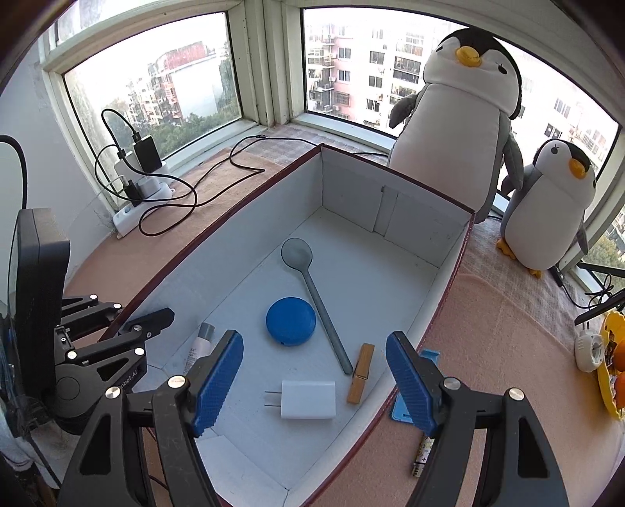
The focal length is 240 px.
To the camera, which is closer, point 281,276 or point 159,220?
point 281,276

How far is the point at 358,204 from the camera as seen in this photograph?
11.59 inches

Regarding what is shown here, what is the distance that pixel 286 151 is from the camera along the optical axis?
0.440 meters

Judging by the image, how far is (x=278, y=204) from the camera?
9.95 inches

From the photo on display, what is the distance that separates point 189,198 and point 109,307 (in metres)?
0.277

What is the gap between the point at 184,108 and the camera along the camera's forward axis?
37.6 centimetres

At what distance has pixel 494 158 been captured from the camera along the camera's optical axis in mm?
224

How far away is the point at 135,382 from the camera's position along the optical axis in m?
0.109

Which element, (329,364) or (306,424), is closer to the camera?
(306,424)

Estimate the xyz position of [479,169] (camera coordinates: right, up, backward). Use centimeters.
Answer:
(22.0, 13.4, -24.3)

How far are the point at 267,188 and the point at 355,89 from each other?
38.1 centimetres

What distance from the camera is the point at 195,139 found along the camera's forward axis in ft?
1.455

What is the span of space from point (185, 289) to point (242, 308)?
7.4 centimetres

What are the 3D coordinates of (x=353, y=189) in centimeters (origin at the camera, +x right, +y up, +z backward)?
(4.9, 9.9, -28.1)

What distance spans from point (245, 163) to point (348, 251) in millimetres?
282

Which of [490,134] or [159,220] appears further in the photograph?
[159,220]

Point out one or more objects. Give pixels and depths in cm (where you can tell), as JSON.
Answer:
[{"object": "white charger plug", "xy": [309, 400], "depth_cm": 18.4}, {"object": "grey spoon", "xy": [316, 296], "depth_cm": 25.8}, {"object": "small white tube", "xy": [199, 345], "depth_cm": 21.5}, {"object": "blue card", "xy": [402, 411]}, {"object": "blue round lid", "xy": [291, 321], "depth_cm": 23.3}, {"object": "wooden clothespin", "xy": [360, 373], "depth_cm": 20.5}]

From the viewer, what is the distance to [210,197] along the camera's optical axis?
367 millimetres
